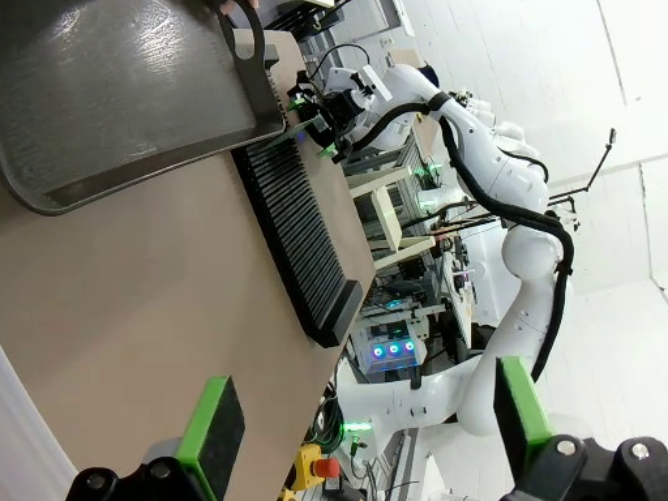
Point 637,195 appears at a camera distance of 3.93 meters.
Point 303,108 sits 0.85 meters from the camera.
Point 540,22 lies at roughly 3.56 meters from the camera.
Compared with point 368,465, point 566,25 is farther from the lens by 2.42 meters.
